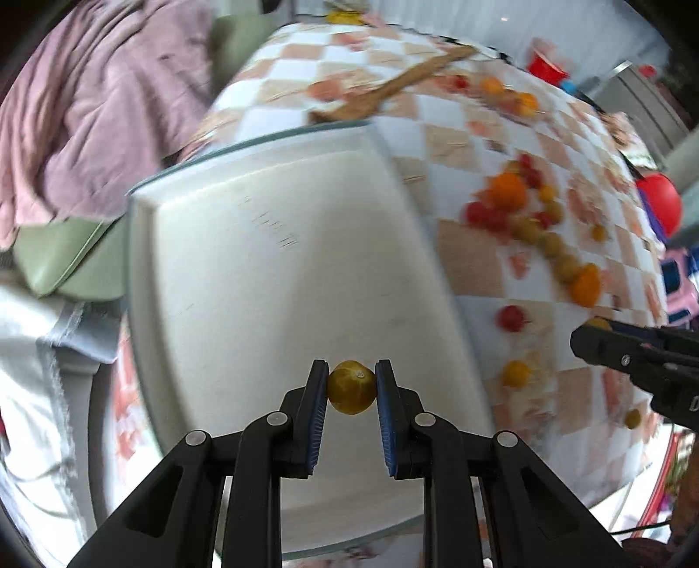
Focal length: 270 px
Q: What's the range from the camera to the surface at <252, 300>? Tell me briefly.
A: Roughly 17.7 cm from the viewpoint.
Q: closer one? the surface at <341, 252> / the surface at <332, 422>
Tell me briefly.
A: the surface at <332, 422>
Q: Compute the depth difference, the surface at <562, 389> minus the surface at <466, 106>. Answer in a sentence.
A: I'd say -7.8 cm.
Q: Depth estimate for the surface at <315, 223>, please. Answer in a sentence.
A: Its depth is about 19.6 cm.
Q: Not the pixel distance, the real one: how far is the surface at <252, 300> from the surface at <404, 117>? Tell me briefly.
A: About 24.6 cm, straight-line.
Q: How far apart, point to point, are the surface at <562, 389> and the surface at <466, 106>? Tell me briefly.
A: Around 35.1 cm, point to point.
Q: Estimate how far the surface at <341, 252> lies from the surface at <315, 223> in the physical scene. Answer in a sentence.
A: It comes to 3.1 cm.
